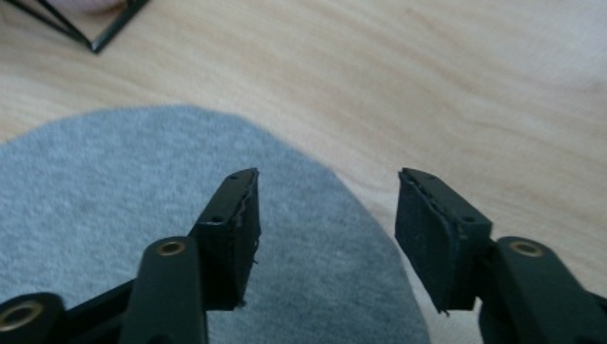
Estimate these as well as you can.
Of the spot at pixel column 262, row 55 and the grey hat @ column 108, row 188, which one is farther from the camera? the spot at pixel column 262, row 55
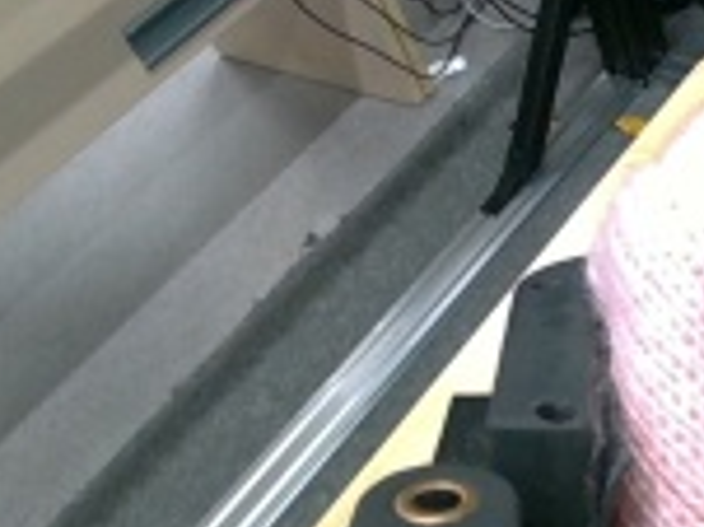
Of the spot at pixel column 76, row 263 and the spot at pixel column 631, row 100, which one is farther from the camera? the spot at pixel column 76, row 263
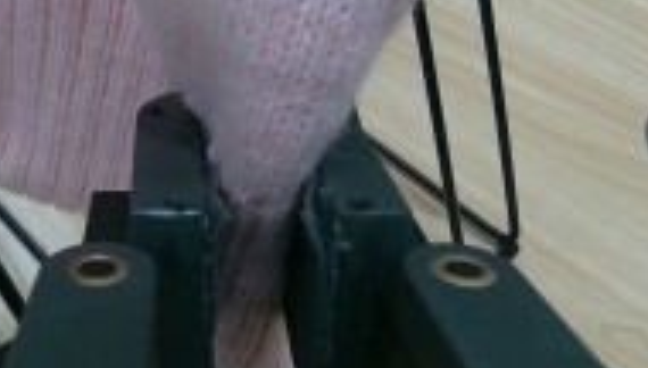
Of the spot at pixel column 288, row 5 and the spot at pixel column 69, row 134, which one is farther from the camera? the spot at pixel column 69, row 134
